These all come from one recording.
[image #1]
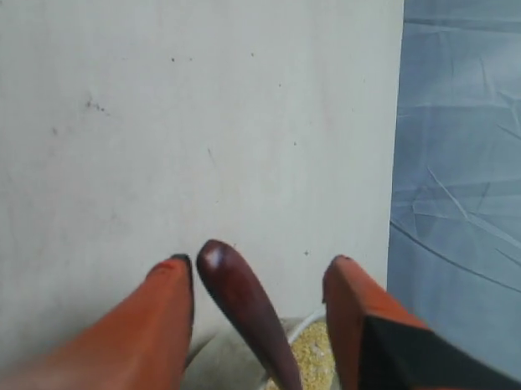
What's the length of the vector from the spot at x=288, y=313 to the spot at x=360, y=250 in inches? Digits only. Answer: 5.9
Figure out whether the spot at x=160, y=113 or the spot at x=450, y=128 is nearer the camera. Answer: spot at x=160, y=113
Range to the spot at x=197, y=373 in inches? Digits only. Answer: 6.6
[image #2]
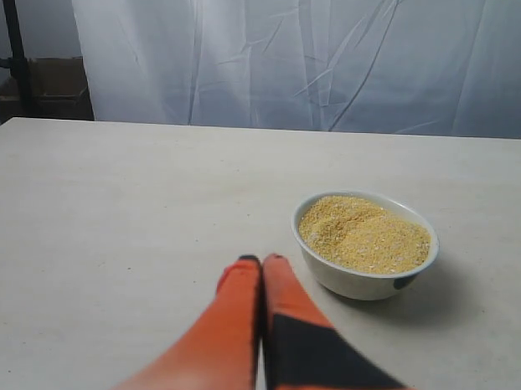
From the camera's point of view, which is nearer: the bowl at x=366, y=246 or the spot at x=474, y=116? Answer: bowl at x=366, y=246
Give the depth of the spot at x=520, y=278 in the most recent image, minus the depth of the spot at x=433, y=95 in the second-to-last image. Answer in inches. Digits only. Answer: -6.7
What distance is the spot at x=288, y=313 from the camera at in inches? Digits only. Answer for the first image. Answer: 11.2
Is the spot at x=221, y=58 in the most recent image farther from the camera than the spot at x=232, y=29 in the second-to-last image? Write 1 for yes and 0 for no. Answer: 1
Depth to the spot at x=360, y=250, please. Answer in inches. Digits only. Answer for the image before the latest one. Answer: 16.0
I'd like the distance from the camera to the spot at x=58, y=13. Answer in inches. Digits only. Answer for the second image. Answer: 33.7
